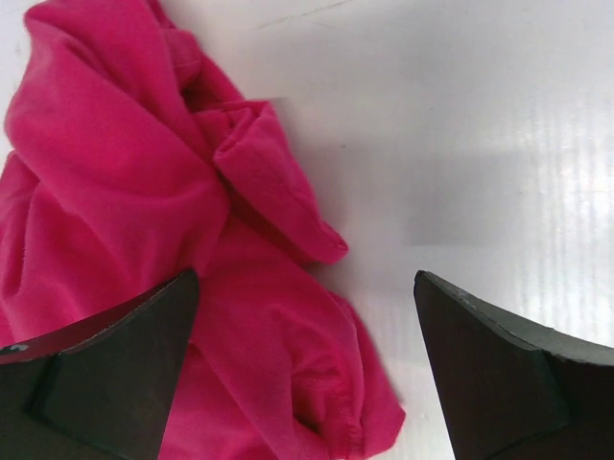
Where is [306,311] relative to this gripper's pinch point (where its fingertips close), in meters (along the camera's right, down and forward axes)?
(0.000, 0.015, 0.008)

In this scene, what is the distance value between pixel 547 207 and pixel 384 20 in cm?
9.7

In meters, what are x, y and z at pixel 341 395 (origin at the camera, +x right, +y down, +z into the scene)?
(0.014, 0.073, 0.171)

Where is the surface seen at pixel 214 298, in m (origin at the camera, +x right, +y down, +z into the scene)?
(-0.037, 0.025, 0.148)

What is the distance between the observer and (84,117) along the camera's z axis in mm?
126

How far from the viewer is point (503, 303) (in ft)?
0.517

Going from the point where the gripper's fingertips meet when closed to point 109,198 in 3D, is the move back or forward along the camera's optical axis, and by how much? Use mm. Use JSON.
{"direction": "back", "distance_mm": 24}

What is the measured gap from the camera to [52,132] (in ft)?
0.412

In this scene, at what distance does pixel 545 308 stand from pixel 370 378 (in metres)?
0.082

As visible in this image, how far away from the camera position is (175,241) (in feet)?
0.436

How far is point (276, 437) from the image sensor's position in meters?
0.151

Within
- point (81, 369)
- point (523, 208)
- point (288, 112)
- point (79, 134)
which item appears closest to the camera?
point (81, 369)

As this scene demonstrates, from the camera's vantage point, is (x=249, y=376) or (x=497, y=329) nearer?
(x=497, y=329)

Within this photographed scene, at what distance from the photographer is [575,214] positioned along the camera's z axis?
0.140 m

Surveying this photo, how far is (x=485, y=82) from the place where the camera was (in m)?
0.141

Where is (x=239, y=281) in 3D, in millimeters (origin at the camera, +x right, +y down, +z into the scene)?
(-28, 18, 153)

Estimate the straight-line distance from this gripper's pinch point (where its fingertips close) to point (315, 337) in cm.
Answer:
2.8

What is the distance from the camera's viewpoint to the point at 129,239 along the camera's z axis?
0.412 feet

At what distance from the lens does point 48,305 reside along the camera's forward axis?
0.425 ft

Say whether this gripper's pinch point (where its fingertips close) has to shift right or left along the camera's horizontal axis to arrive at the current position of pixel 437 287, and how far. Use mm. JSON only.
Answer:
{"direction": "right", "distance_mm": 44}

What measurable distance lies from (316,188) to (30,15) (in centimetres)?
12.6

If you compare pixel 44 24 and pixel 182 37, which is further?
pixel 182 37

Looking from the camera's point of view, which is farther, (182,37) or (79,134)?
(182,37)

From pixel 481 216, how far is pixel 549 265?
3.2 cm

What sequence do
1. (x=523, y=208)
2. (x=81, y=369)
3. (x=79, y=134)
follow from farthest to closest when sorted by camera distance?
(x=523, y=208) > (x=79, y=134) > (x=81, y=369)

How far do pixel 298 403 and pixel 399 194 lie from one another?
4.15 inches

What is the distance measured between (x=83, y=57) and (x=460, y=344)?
0.155 metres
